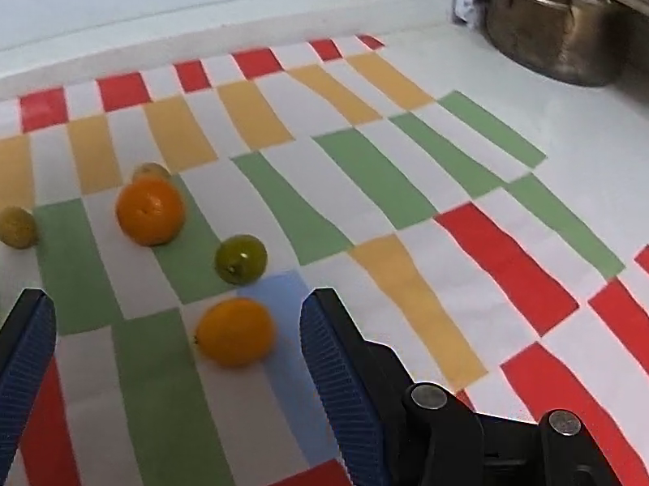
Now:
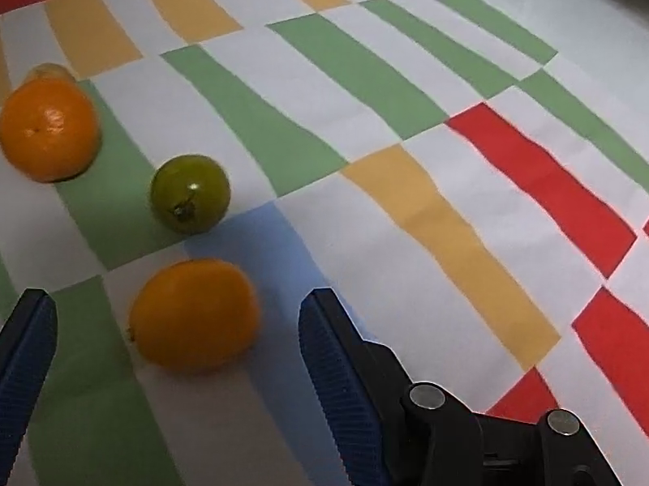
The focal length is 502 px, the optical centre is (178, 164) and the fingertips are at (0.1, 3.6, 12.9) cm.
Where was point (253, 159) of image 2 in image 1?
[287, 240]
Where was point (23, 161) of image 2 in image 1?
[132, 231]
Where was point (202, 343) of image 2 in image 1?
[237, 345]
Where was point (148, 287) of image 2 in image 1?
[208, 313]
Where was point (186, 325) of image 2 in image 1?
[228, 334]
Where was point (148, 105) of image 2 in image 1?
[219, 197]
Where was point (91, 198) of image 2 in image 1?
[175, 258]
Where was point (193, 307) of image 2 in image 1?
[233, 323]
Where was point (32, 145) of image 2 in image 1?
[140, 221]
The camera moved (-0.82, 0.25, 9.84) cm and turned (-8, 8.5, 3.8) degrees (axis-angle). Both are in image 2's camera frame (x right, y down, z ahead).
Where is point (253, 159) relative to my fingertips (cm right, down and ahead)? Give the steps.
Same point in image 1: (287, 240)
Lens distortion: too large to triangulate
Depth ≈ 20.6 cm
Right of the camera = (x - centre x) × depth / focal length = (253 - 178) × 20.6 / 502 = 3.1 cm
Down from the camera = (y - centre y) × depth / focal length = (159 - 164) × 20.6 / 502 = -0.2 cm
Offset = (right, down, depth) - fingertips = (3.1, -0.2, 20.6) - (0.1, 3.6, 12.9) = (3.0, -3.8, 7.7) cm
Is that point where the fingertips would close? no
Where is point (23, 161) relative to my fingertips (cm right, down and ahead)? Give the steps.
Same point in image 1: (132, 231)
Lens distortion: too large to triangulate
Depth ≈ 18.7 cm
Right of the camera ≈ -6.0 cm
Down from the camera ≈ -0.1 cm
Offset = (right, down, depth) - fingertips = (-6.0, -0.1, 18.7) - (0.1, 3.6, 12.9) = (-6.1, -3.7, 5.8) cm
Is that point where the fingertips would close? no
